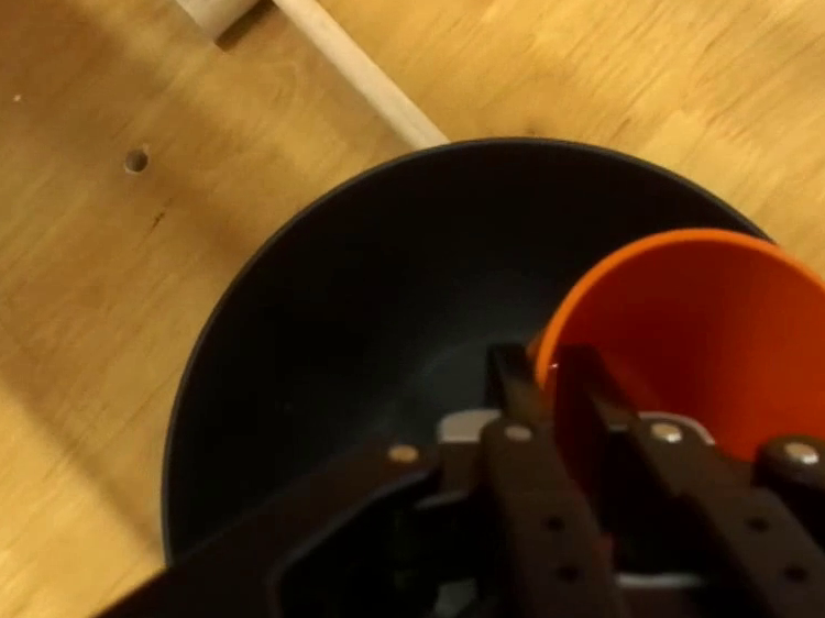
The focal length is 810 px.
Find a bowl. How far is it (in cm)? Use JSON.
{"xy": [343, 324], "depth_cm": 24.4}
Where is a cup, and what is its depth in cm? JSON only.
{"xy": [756, 329], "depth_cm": 18.4}
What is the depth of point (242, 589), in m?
0.091
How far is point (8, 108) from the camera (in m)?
0.330
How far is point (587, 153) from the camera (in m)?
0.199
